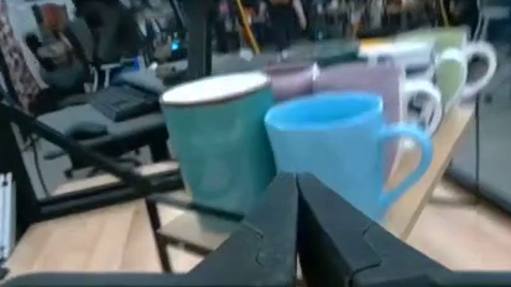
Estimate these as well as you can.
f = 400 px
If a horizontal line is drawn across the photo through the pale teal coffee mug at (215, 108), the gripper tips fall below it.
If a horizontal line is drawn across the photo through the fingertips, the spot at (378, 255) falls below it.
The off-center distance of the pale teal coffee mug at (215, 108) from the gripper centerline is 5 centimetres to the left.
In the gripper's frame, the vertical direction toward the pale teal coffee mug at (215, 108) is down.
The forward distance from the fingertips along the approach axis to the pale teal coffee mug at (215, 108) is 19 centimetres.
